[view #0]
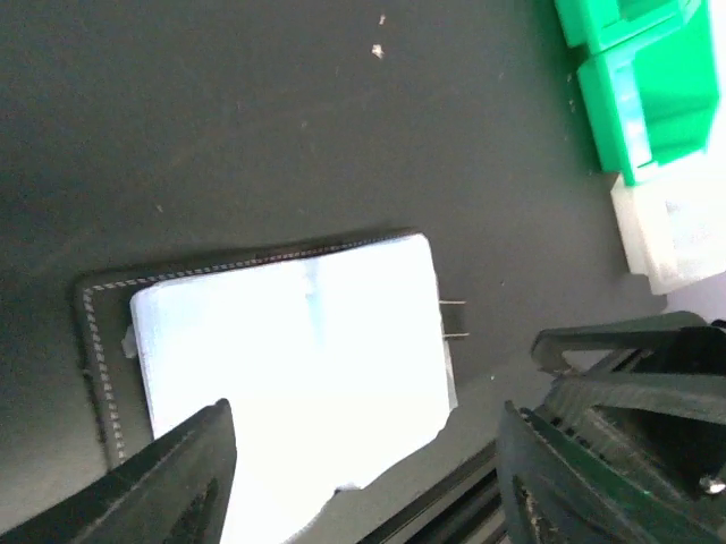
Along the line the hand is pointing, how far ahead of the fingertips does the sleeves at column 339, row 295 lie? Looks like 8.7 cm.
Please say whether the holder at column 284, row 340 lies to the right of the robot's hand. No.
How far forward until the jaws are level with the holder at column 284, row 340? About 6.4 cm along the axis.
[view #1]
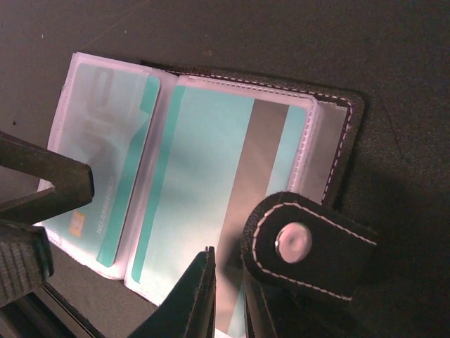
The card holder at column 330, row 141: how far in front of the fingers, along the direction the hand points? Looks like 1.2 cm.
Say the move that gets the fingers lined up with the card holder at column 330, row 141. That's 3.2 cm to the right and 4.1 cm up.
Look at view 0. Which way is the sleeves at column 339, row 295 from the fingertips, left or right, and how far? 1.2 cm to the left, approximately.
